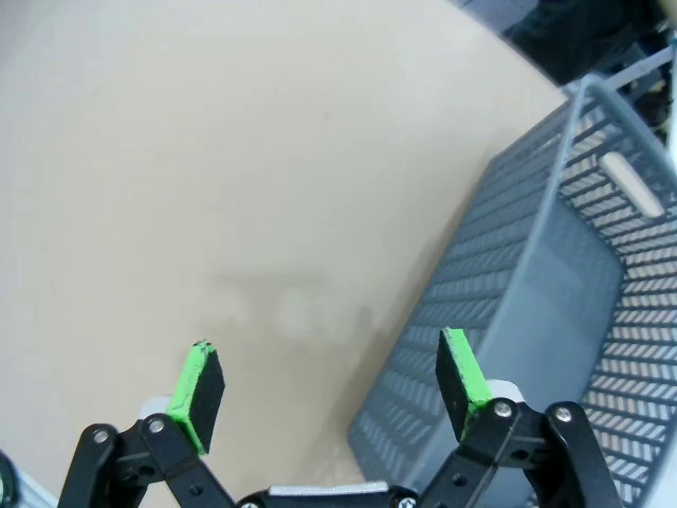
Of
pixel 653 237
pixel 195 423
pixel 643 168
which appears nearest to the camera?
pixel 195 423

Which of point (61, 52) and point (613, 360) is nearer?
point (61, 52)

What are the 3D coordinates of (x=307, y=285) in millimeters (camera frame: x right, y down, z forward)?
(-23, 15, 271)

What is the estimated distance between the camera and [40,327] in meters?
0.23

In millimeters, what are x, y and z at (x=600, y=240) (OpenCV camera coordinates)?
(266, -24, 331)

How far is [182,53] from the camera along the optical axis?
0.875 feet

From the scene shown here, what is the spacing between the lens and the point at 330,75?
0.948 feet

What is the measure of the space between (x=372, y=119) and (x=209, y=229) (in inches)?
5.98

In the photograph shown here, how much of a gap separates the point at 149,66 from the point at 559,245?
39.1cm

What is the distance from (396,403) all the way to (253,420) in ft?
0.35

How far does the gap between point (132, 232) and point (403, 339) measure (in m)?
0.21

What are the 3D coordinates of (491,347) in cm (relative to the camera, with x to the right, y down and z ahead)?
(12.3, 6.8, 29.4)

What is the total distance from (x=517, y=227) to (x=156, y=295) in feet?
0.77

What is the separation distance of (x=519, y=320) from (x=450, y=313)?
126 mm

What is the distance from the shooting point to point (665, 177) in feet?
0.72

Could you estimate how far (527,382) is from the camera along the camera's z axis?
0.30m

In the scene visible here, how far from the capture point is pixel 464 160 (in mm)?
306

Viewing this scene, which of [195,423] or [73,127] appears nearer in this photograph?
[195,423]

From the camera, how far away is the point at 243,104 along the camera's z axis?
27.3 cm

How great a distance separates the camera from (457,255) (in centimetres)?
25.8

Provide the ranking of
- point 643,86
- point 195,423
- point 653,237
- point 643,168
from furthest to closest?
1. point 643,86
2. point 653,237
3. point 643,168
4. point 195,423

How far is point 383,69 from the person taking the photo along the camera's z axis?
0.30 meters
